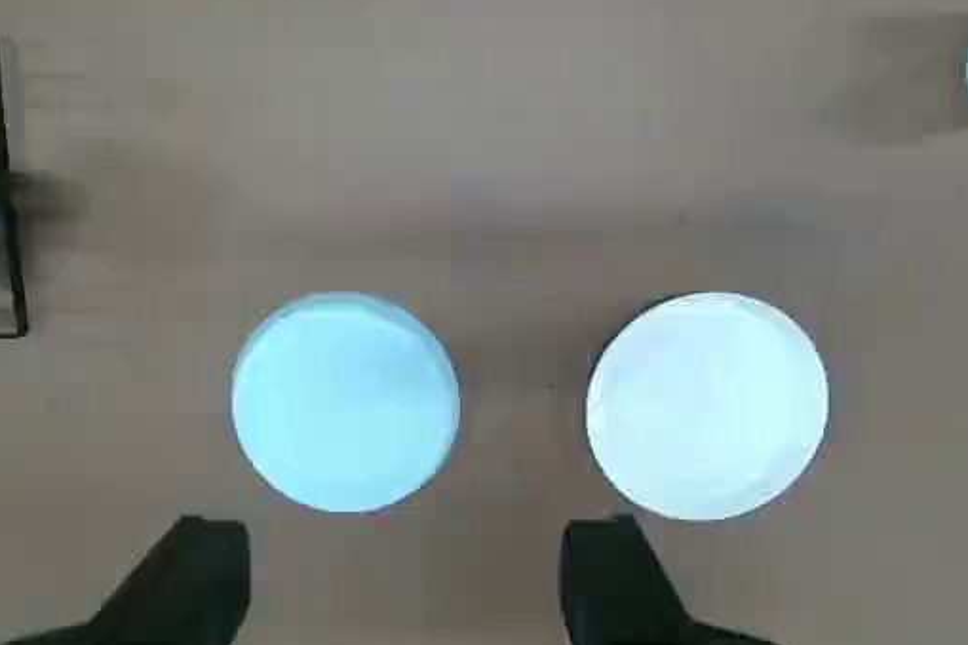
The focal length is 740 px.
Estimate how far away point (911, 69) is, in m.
0.530
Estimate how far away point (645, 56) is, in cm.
53.2
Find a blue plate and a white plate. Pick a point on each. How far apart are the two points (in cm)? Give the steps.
Blue plate: at (347, 402), depth ≈ 54.5 cm
White plate: at (710, 402), depth ≈ 57.2 cm
Difference in the image plane ≈ 27.9 cm
Depth difference = 57.2 − 54.5 = 2.7 cm
Straight-line distance = √(difference in the image plane² + depth difference²) = √(27.9² + 2.7²) = 28.0 cm
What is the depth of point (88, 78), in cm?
54.6
